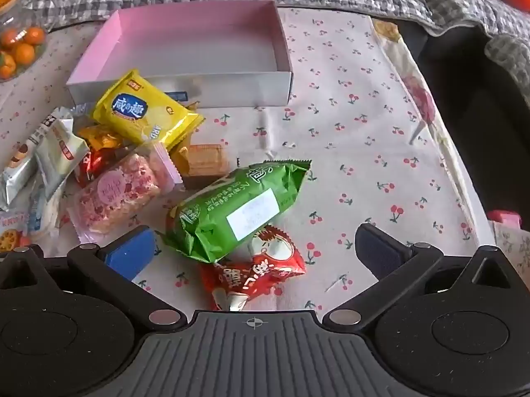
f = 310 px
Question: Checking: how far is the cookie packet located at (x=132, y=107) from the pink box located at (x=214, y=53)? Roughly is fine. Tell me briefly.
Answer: Best guess: 182 millimeters.

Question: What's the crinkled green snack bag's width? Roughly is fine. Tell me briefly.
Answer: Looks like 44 millimeters.

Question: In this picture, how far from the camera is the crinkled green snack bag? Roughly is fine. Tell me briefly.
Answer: 197 millimeters or so.

